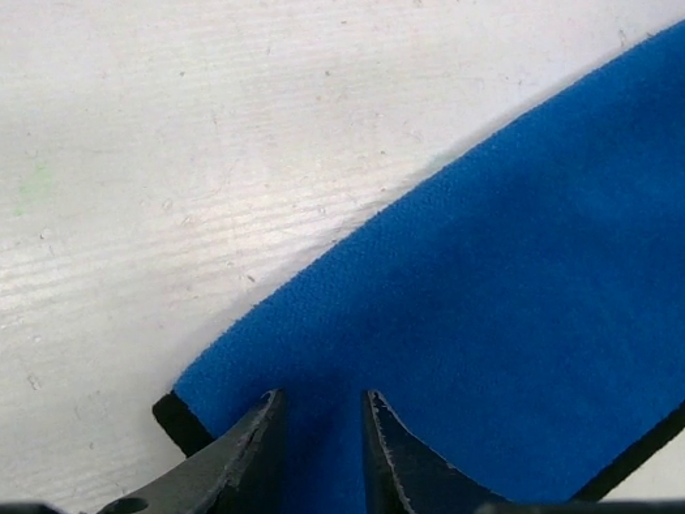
[request] Robot self-check: advance 110 millimeters in gripper direction; still short of the blue towel located at 563,283?
[reply] No
[request] Tell me which way, left or right, the TCP should go for the blue towel located at 563,283.
[reply] right
